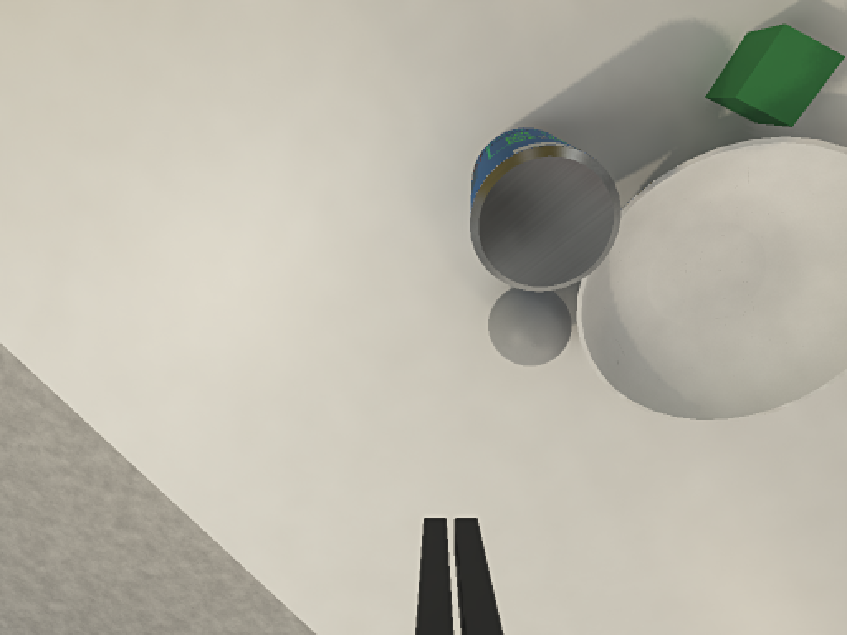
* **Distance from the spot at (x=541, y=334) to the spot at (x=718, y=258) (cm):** 13.8
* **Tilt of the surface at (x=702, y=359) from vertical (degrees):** 59
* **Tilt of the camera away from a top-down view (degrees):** 26
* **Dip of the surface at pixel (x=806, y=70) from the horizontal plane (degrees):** 0
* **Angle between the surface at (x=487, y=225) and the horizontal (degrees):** 2
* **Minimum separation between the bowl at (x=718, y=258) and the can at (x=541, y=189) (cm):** 1.9
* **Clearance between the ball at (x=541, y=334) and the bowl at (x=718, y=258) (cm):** 0.5
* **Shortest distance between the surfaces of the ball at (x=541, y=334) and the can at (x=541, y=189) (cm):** 3.4
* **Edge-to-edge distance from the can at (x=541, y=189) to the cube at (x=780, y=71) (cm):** 8.4
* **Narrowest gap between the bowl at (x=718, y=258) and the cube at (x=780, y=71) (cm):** 0.7
